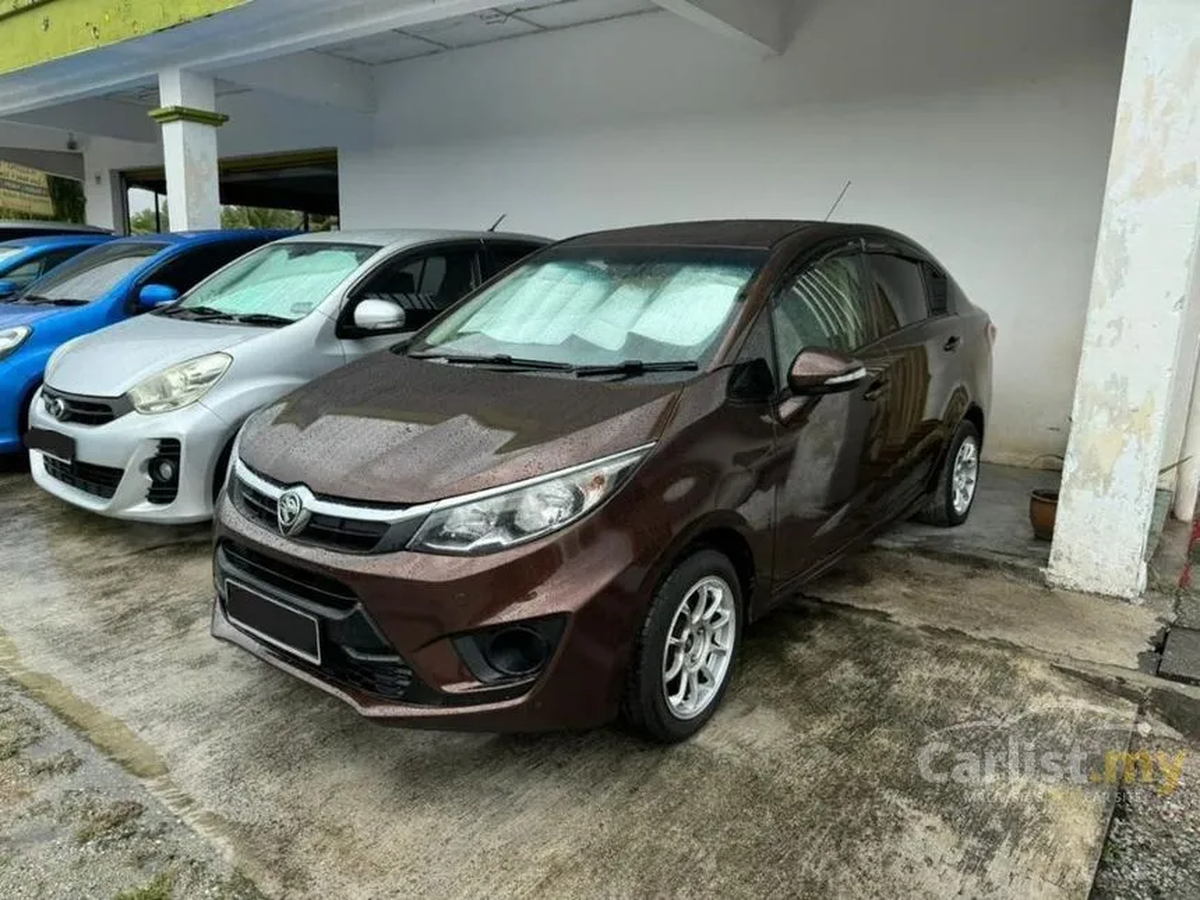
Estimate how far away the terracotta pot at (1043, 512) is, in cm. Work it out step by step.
Edges: (1045, 489), (1038, 540)
Physical size ≈ 26.7 cm
Size in pixels = √((1045 - 1038)² + (540 - 489)²) = 51 px
Focal length ≈ 890 px
Depth = focal length × physical size / size in pixels = 890 × 26.7 / 51 = 465.9 cm
